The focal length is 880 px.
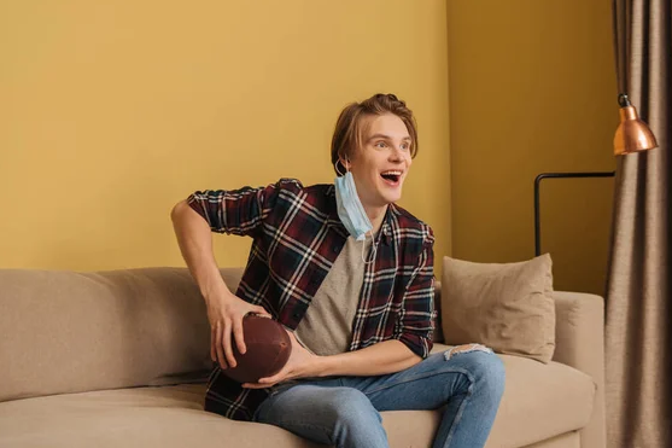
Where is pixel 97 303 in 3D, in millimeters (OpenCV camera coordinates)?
(-619, 206, 2292)

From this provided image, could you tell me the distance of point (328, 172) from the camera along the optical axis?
351 centimetres

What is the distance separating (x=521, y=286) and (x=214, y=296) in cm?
127

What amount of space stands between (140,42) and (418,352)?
141 cm

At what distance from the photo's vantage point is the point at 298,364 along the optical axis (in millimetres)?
1915

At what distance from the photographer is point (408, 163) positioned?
7.22 ft

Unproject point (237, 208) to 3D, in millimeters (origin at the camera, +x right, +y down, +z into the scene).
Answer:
(-234, -37, 2093)

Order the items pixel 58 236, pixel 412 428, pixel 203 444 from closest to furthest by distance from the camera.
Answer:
pixel 203 444
pixel 412 428
pixel 58 236

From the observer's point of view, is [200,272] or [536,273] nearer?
[200,272]

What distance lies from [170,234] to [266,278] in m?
0.91

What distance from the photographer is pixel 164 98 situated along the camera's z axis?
293cm

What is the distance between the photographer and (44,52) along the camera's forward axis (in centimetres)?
262

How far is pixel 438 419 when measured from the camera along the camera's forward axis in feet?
6.91

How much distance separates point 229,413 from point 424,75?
7.83ft

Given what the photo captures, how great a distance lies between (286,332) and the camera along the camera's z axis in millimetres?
1892

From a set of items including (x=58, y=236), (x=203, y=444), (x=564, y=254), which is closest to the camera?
(x=203, y=444)

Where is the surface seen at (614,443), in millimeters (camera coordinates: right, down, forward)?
(1010, 796, 3190)

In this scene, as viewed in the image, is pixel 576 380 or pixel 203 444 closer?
pixel 203 444

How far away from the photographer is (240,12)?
3.17 m

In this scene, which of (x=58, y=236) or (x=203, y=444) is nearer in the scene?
(x=203, y=444)

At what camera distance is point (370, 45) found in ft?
12.2

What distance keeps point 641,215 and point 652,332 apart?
1.40ft

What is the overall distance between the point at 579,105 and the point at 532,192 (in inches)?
16.8
